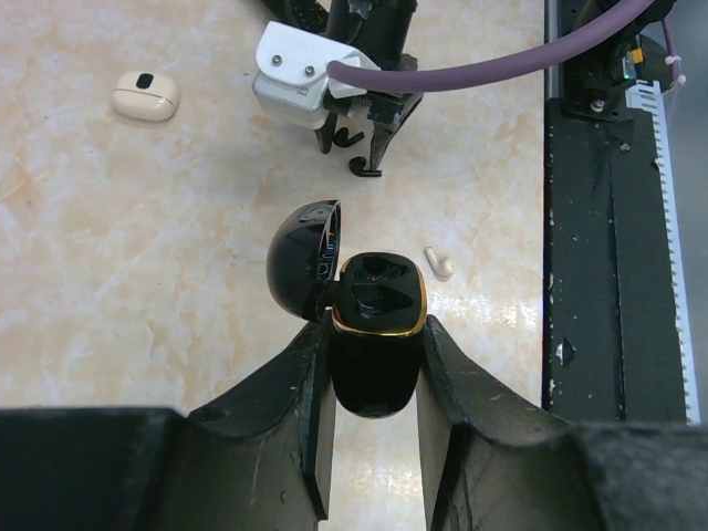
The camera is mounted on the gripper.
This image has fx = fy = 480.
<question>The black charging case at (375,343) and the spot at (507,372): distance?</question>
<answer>Approx. 30.7 centimeters.</answer>
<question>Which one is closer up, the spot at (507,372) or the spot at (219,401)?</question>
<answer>The spot at (219,401).</answer>
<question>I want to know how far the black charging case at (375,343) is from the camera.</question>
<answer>Approx. 10.8 centimeters.</answer>
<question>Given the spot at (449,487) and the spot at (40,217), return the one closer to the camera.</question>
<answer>The spot at (449,487).</answer>
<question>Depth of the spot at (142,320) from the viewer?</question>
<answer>Approx. 37.3 centimeters.</answer>
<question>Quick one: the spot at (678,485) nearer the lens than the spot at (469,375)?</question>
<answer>Yes.</answer>
